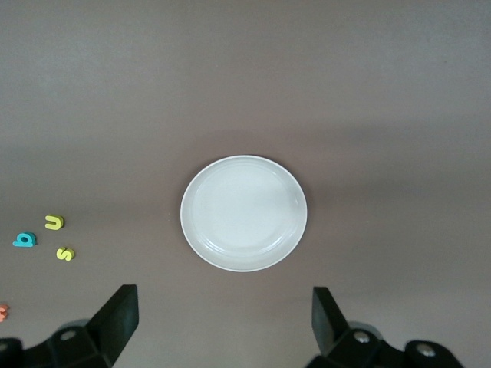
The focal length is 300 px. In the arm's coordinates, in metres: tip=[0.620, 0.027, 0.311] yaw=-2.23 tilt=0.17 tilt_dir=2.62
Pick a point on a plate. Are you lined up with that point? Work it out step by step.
Plate: at (244, 205)
Spot straight below the gripper: (233, 168)
Gap right in the image: about 0.016 m
Gap up in the image: about -0.061 m
Image right, in the arm's axes = (cos(yaw), sin(yaw)) = (cos(-2.23), sin(-2.23)) = (-0.612, -0.790)
Image up, in the arm's axes = (-sin(yaw), cos(yaw)) = (0.790, -0.612)
Move = gap right * image right + gap up * image up = 0.016 * (-0.612, -0.790) + (-0.061) * (0.790, -0.612) = (-0.058, 0.025) m
Goal = tip + move = (0.620, 0.027) + (-0.058, 0.025) = (0.562, 0.052) m
Distance to move = sqrt((-0.058)^2 + 0.025^2) = 0.063 m
Lined up (within 0.02 m)? 0.063 >= 0.02, so no
